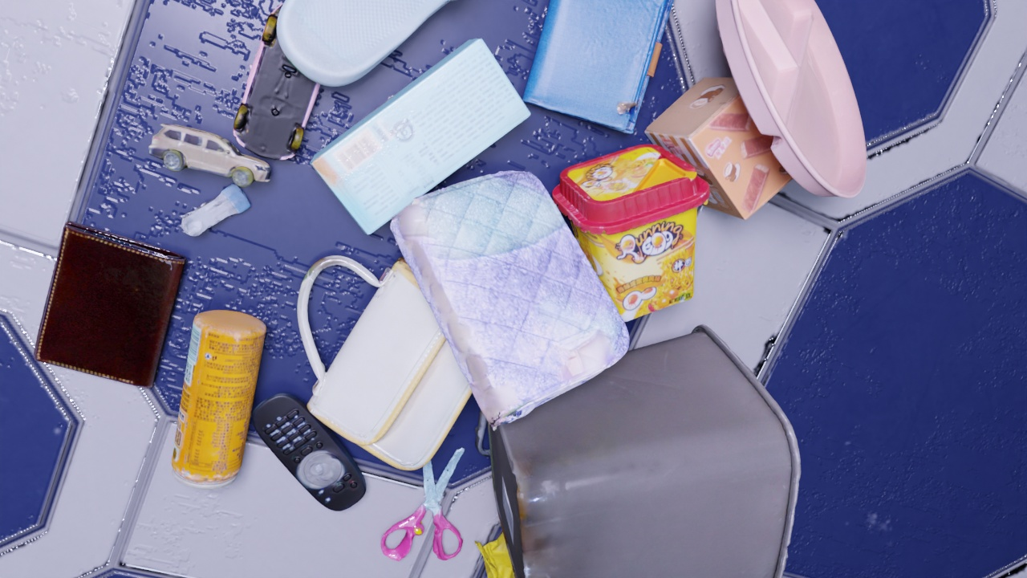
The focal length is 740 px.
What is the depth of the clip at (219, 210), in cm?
60.8
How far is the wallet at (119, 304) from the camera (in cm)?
61.0
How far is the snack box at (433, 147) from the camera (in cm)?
61.2
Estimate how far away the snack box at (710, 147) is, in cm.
65.5
